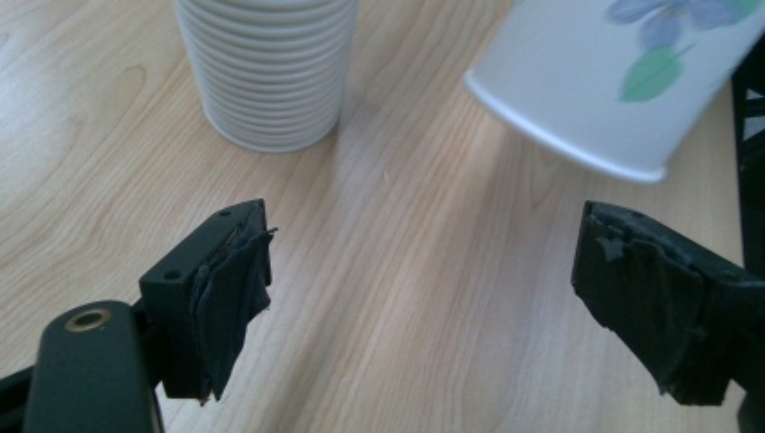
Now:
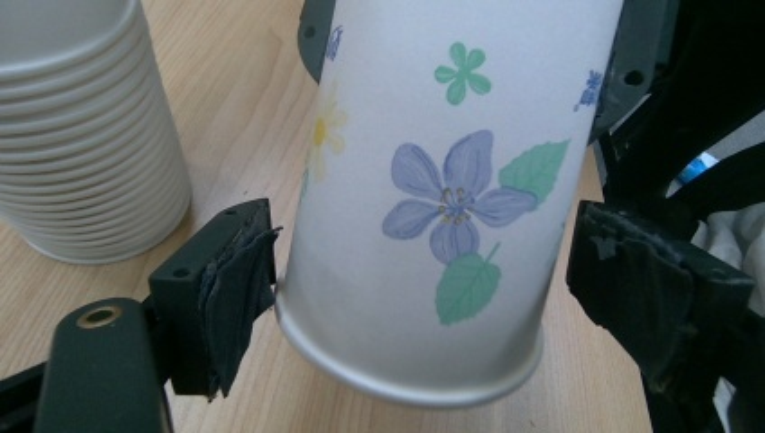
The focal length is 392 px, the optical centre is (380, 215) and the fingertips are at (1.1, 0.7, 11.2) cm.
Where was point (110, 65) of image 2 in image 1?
out of view
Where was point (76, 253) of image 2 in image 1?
[250, 137]
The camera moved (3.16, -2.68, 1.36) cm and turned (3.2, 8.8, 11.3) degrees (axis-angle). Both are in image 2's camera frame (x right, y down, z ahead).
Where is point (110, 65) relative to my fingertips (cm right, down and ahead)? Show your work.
Match in image 1: out of view, so can't triangulate
Depth ≈ 11.1 cm
Right of the camera = (x - centre x) × depth / focal length = (110 - 380) × 11.1 / 392 = -7.6 cm
Down from the camera = (y - centre y) × depth / focal length = (65 - 215) × 11.1 / 392 = -4.2 cm
From the fingertips = (right, down, depth) - fingertips = (-7.6, -4.2, 11.1) - (1.1, 0.7, 11.2) = (-8.7, -4.9, -0.1) cm
Between the fingers? no
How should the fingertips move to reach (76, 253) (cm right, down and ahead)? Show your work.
Match in image 1: (250, 137)
Lens distortion: small
With the camera's turn undone = (250, 137) rotated by (-3.2, -8.8, -11.3) degrees = (169, 190)
Parallax in x = 169 - 76 = 93 px
Pixels from centre = 169 - 380 = -211 px
Depth = (focal length × move right - pixels from centre × move ahead) / parallax = (392 × 3.16 - (-211) × 1.36) / 93 = (1238.72 - (-286.96)) / 93 = 1525.68 / 93 = 16.4 cm
Right of the camera = (x - centre x) × depth / focal length = (76 - 380) × 16.4 / 392 = -12.7 cm
Down from the camera = (y - centre y) × depth / focal length = (253 - 215) × 16.4 / 392 = 1.6 cm
From the fingertips = (right, down, depth) - fingertips = (-12.7, 1.6, 16.4) - (1.1, 0.7, 11.2) = (-13.8, 0.9, 5.2) cm
Between the fingers? no
